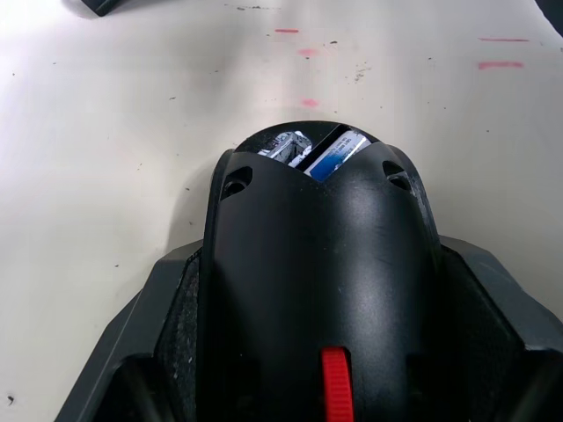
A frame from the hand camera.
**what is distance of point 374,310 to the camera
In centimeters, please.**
7.4

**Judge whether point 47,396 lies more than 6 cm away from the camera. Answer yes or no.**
yes

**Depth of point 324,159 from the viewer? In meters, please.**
0.099

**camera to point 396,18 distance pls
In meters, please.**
0.175

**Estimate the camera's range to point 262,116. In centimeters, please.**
14.0

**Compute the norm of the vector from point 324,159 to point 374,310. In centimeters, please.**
4.4

